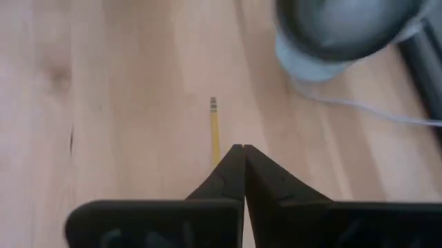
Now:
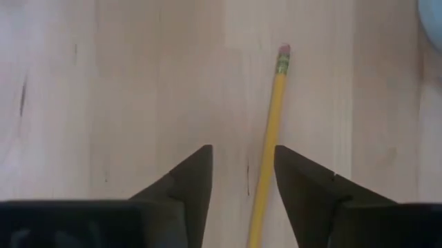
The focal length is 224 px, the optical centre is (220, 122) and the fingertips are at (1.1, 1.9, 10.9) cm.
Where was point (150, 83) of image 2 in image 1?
[146, 122]
